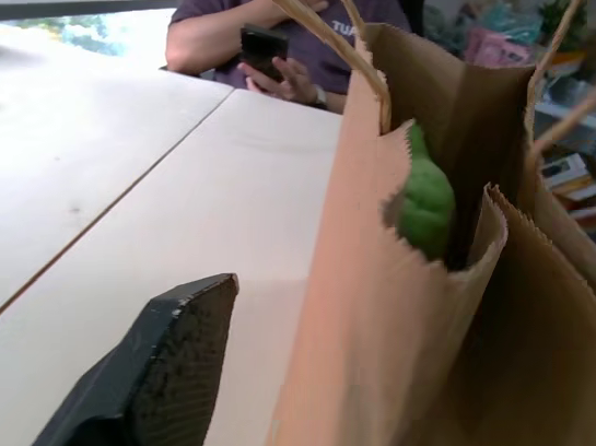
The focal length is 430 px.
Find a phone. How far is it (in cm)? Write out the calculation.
Location: (261, 45)
Edge pixels: (242, 49), (285, 56)
Span in pixels = √((285 - 242)² + (56 - 49)²) = 44 px
Real span ≈ 7.7 cm
Distance = focal length · real span / span in pixels = 430 · 7.7 / 44 = 75.2 cm
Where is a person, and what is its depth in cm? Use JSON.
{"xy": [212, 32], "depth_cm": 87.7}
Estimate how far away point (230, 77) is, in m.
0.88
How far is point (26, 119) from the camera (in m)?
0.37
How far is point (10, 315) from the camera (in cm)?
21.0
